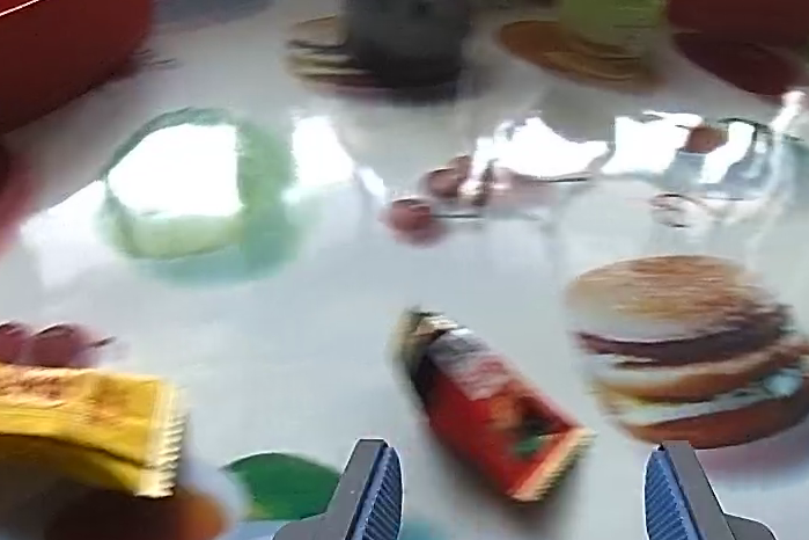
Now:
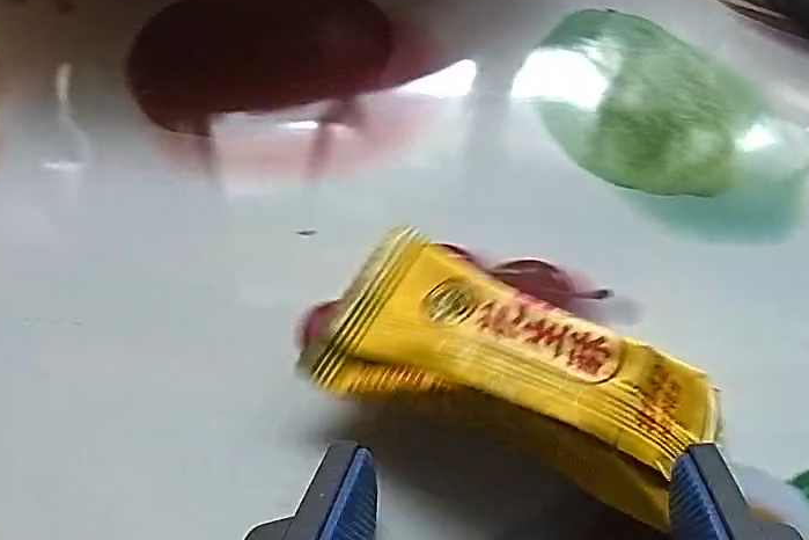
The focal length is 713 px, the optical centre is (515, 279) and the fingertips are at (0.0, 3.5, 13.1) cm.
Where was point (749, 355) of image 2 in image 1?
[223, 371]
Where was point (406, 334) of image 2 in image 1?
out of view
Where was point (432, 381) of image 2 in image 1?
out of view
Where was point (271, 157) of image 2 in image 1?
out of view
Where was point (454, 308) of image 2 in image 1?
out of view
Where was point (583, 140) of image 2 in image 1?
[116, 229]
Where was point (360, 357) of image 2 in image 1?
out of view
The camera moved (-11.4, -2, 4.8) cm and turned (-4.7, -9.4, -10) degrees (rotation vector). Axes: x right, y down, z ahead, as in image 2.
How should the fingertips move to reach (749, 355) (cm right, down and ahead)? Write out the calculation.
Same point in image 1: (223, 371)
Lens distortion: too large to triangulate
Depth by eye ~ 16.2 cm
Right of the camera ~ 5.5 cm
Down from the camera ~ 1.8 cm
From the fingertips = (right, down, depth) - fingertips = (5.5, 1.8, 16.2) - (0.0, 3.5, 13.1) = (5.5, -1.7, 3.1) cm
Between the fingers? no
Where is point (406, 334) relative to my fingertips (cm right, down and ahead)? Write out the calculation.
Same point in image 1: out of view, so can't triangulate
Depth by eye ~ 13.2 cm
Right of the camera = (x - centre x) * depth / focal length = (406 - 515) * 13.2 / 713 = -2.0 cm
Down from the camera = (y - centre y) * depth / focal length = (334 - 279) * 13.2 / 713 = 1.0 cm
From the fingertips = (right, down, depth) - fingertips = (-2.0, 1.0, 13.2) - (0.0, 3.5, 13.1) = (-2.0, -2.5, 0.1) cm
Between the fingers? no
